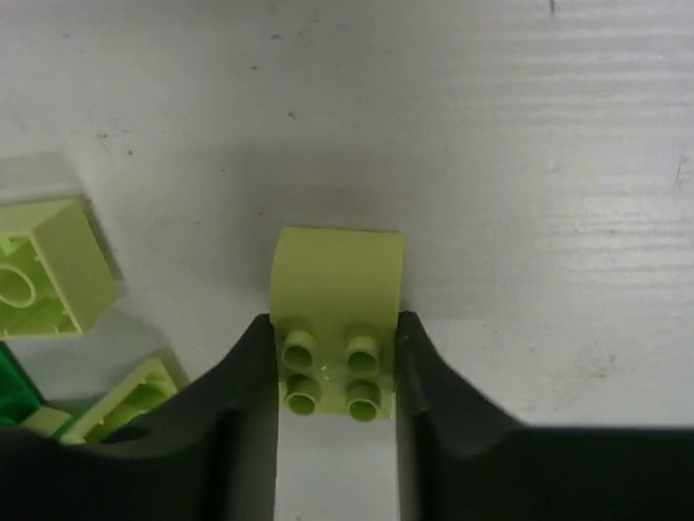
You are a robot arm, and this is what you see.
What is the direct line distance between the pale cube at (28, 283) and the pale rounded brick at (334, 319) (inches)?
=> Between the pale cube at (28, 283) and the pale rounded brick at (334, 319), the distance is 3.1 inches.
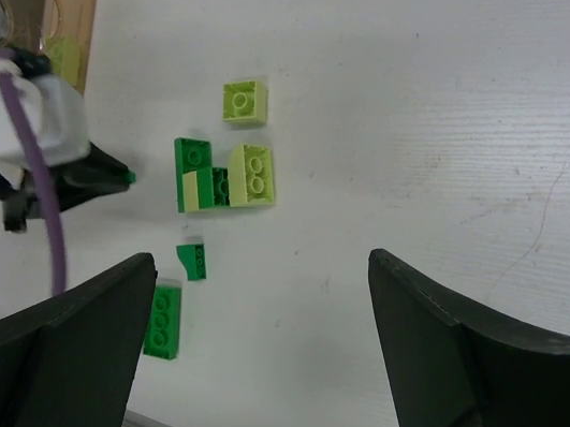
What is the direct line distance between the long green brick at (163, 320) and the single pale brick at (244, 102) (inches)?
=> Between the long green brick at (163, 320) and the single pale brick at (244, 102), the distance is 8.0 inches.
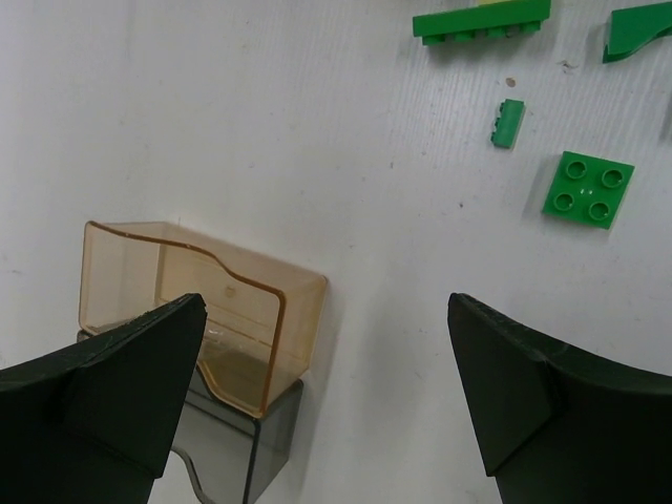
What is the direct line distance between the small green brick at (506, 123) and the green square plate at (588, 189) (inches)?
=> Between the small green brick at (506, 123) and the green square plate at (588, 189), the distance is 2.1 inches.
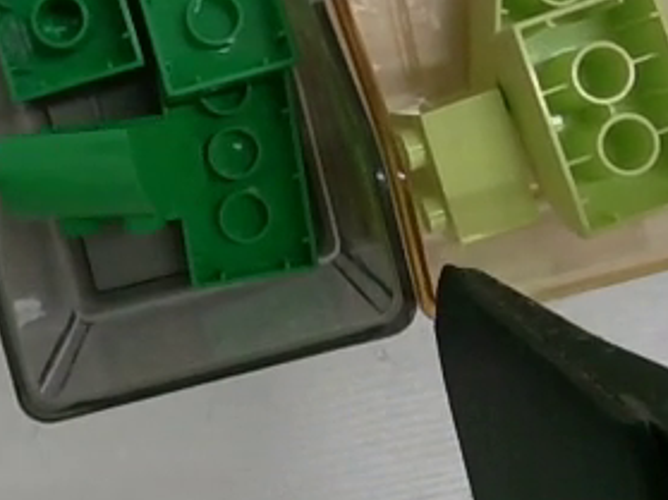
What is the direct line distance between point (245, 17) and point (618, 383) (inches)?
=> Between point (245, 17) and point (618, 383), the distance is 5.6 inches.
